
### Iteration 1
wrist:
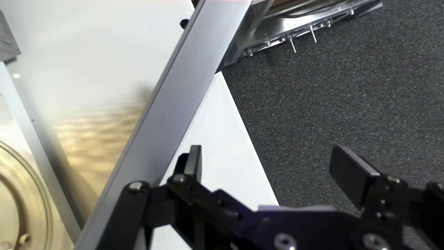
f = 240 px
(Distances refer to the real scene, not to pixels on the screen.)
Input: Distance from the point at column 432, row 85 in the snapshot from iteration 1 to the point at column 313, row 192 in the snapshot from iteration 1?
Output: 1.02 m

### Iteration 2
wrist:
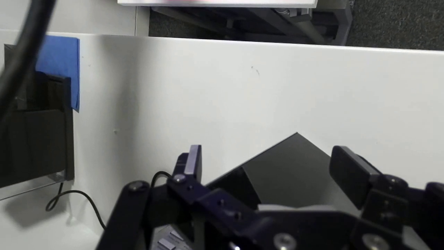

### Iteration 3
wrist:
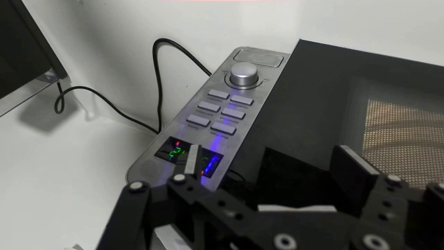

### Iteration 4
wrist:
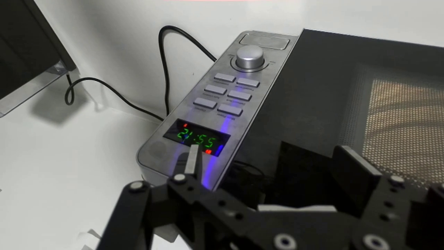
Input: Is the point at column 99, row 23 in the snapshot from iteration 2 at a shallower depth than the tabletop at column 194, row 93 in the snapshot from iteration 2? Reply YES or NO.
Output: NO
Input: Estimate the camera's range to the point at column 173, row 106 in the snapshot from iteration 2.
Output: 0.49 m

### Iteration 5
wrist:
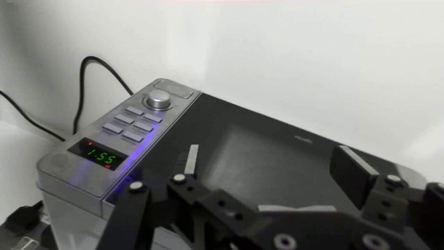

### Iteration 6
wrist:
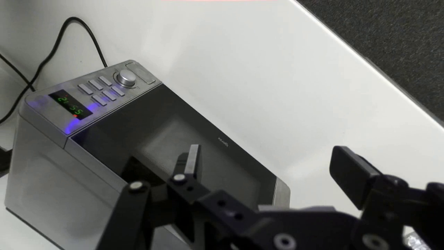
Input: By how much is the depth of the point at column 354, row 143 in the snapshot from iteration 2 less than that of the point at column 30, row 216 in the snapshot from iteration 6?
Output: 0.12 m
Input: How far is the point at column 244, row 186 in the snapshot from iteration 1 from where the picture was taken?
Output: 0.40 m
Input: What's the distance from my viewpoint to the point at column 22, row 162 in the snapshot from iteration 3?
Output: 0.64 m
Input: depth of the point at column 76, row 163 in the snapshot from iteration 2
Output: 0.73 m
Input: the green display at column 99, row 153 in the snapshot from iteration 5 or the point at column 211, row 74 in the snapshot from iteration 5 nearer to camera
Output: the green display at column 99, row 153 in the snapshot from iteration 5
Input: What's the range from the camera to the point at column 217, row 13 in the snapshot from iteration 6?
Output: 0.43 m
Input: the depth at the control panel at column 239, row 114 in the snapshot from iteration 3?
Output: 0.23 m
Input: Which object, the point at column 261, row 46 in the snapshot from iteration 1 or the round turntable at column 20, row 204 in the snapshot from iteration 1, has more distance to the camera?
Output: the point at column 261, row 46 in the snapshot from iteration 1
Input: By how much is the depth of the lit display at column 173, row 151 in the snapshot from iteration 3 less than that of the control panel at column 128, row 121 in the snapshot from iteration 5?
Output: 0.09 m
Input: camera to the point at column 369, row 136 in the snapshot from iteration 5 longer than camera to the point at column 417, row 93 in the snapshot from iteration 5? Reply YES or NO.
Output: YES
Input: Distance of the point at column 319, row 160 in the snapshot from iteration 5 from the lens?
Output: 0.33 m
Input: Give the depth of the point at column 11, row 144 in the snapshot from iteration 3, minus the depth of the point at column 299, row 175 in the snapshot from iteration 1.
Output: -0.73 m
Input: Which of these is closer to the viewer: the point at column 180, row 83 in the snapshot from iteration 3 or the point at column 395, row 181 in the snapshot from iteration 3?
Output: the point at column 395, row 181 in the snapshot from iteration 3
